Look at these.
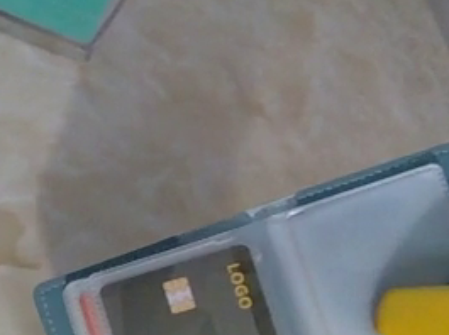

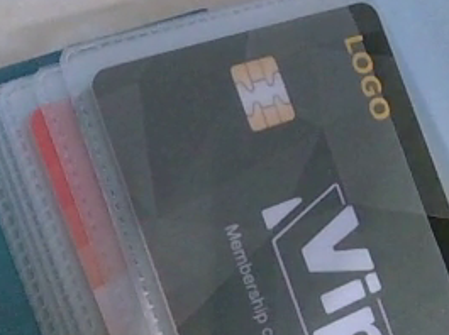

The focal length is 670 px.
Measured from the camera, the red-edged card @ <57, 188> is 94mm away.
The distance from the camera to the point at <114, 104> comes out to 98mm.
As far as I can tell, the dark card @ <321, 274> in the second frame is 106mm from the camera.
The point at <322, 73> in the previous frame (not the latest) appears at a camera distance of 508mm.
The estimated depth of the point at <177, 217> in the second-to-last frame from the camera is 330mm.
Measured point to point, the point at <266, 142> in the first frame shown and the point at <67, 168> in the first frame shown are 156mm apart.
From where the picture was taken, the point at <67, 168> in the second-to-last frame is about 293mm away.
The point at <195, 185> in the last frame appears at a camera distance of 100mm.
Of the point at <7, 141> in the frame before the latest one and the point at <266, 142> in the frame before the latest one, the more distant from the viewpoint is the point at <266, 142> in the frame before the latest one.
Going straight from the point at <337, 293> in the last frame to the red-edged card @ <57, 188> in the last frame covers 47mm.
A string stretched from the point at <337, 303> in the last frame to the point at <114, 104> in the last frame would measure 47mm.
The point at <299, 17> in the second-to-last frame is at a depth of 519mm.
